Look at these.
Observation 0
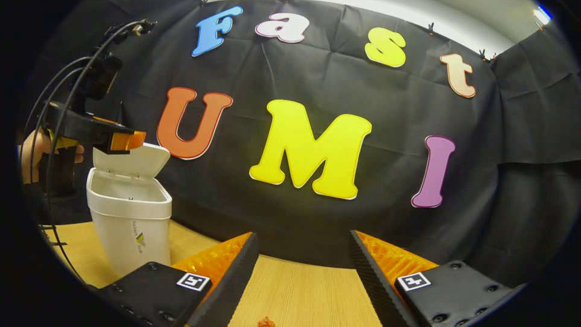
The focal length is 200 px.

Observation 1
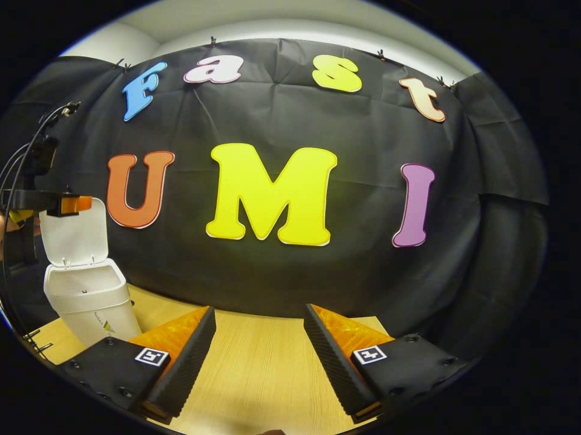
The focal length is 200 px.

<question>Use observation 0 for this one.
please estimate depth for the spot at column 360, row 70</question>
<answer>0.695 m</answer>
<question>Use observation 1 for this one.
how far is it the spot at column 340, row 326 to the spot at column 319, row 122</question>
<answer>0.677 m</answer>
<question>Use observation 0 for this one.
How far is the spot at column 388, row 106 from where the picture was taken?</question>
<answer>0.671 m</answer>
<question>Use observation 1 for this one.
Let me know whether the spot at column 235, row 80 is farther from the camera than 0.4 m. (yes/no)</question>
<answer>Yes</answer>
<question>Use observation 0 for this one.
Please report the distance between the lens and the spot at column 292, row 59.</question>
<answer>0.693 m</answer>
